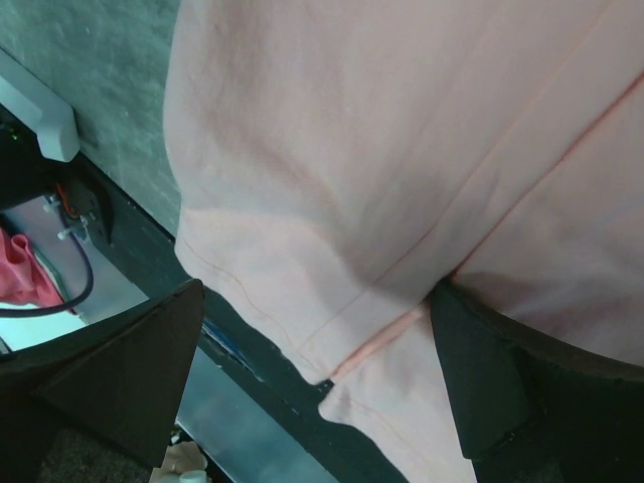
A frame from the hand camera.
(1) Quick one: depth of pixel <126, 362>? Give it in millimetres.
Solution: Approximately 93 mm
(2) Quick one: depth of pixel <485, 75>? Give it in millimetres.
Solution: Approximately 105 mm
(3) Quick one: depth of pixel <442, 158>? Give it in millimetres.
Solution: Approximately 123 mm
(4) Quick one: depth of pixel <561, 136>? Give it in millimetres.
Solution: Approximately 99 mm
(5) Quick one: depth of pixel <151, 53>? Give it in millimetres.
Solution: Approximately 185 mm
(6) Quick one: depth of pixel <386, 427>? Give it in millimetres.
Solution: Approximately 201 mm
